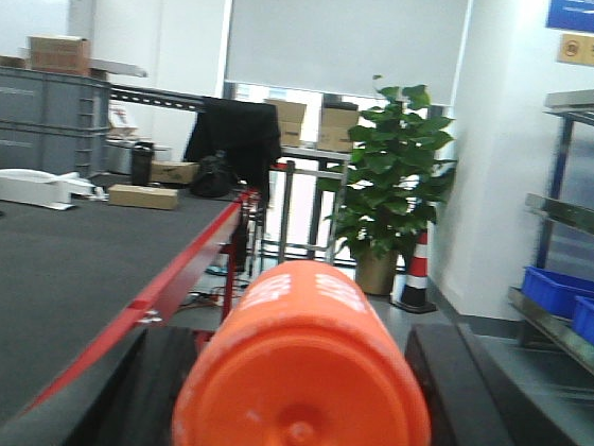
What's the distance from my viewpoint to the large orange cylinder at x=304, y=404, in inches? 3.5
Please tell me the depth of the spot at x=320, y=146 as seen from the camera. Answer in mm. 3326
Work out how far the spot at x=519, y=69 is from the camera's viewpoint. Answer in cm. 277.5
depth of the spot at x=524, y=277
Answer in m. 2.804
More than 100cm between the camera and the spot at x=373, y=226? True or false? true
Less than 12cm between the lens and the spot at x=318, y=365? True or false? true
